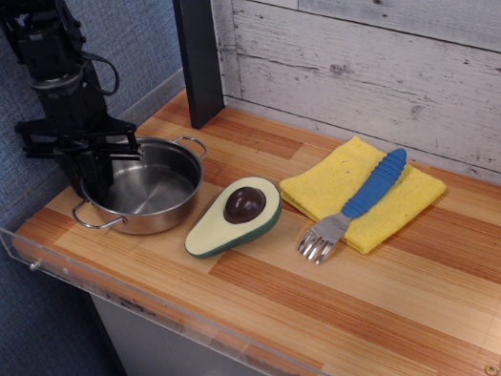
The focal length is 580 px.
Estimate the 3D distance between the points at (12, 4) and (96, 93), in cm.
11.1
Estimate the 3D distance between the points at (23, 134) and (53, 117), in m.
0.044
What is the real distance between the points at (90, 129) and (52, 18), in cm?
8.5
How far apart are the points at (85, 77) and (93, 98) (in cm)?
1.9
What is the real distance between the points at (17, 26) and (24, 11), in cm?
4.8
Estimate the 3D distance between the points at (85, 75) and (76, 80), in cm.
2.3
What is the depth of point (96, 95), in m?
0.472
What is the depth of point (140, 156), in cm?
47.6
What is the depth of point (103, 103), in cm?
48.4
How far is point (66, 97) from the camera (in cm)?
43.6
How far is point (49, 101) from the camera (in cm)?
44.1
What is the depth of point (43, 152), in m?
0.482
